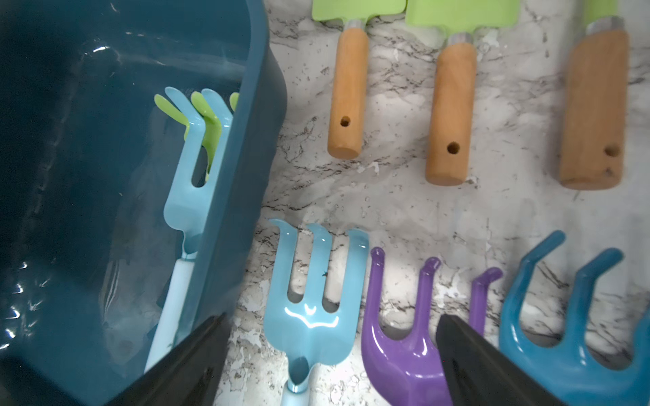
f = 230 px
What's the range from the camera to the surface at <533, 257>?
about 13.1 centimetres
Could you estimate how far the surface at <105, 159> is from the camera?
about 20.3 centimetres
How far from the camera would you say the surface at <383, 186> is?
about 16.0 centimetres
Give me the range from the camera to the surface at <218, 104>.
about 14.9 centimetres
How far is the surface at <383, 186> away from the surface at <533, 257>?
about 9.3 centimetres
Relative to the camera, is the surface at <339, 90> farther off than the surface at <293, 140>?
no
